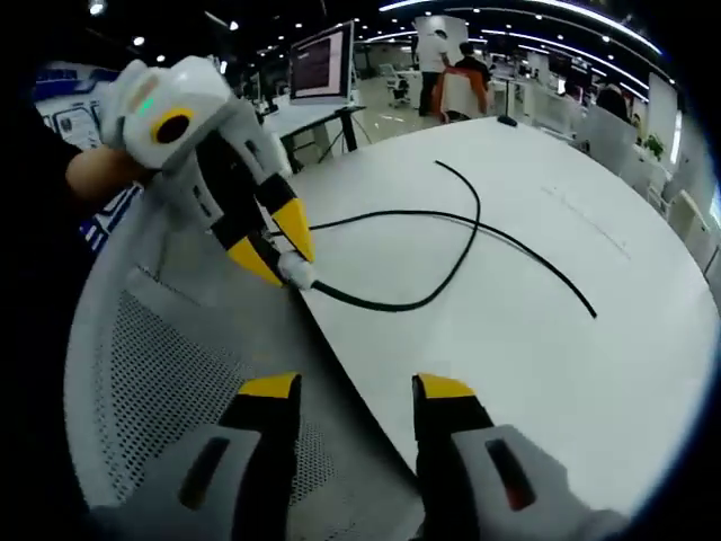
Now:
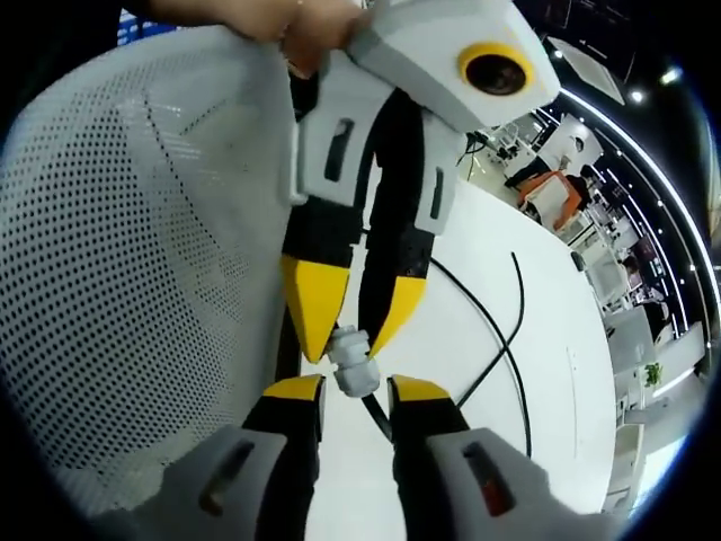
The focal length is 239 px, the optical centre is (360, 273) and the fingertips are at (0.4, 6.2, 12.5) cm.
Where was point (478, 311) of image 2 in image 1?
[433, 217]
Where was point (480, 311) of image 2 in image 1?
[436, 215]
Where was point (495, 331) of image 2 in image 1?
[459, 220]
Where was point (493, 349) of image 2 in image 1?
[466, 231]
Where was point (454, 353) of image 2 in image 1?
[431, 255]
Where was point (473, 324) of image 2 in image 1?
[434, 226]
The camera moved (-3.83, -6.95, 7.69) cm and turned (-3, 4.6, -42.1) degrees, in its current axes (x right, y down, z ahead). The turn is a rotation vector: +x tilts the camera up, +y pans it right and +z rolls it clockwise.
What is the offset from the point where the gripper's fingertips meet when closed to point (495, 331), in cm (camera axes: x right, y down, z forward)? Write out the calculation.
Match in image 1: (459, 220)
Lens distortion: too large to triangulate
Depth ≈ 30.0 cm
Right of the camera ≈ 19.5 cm
Down from the camera ≈ 8.4 cm
From the fingertips = (right, down, depth) - fingertips = (19.5, 8.4, 30.0) - (0.4, 6.2, 12.5) = (19.1, 2.2, 17.5) cm
Would the fingertips close on that exact spot? no
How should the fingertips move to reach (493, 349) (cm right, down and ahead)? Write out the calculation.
Match in image 1: (466, 231)
Lens distortion: too large to triangulate
Depth ≈ 28.2 cm
Right of the camera ≈ 18.5 cm
Down from the camera ≈ 10.6 cm
From the fingertips = (right, down, depth) - fingertips = (18.5, 10.6, 28.2) - (0.4, 6.2, 12.5) = (18.1, 4.4, 15.7) cm
Would the fingertips close on that exact spot? no
